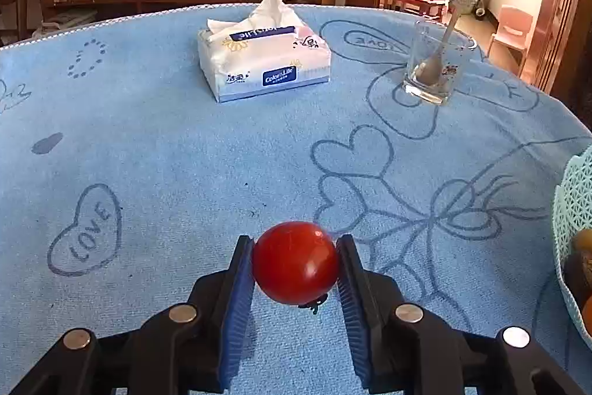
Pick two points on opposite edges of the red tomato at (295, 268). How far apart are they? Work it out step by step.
True size ~ 2.8 cm
Opposite edges: (295, 221), (295, 305)
Size in the image = 305 - 221 = 84 px
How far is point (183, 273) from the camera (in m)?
0.204
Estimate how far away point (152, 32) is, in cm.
42.3
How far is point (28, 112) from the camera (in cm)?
32.0
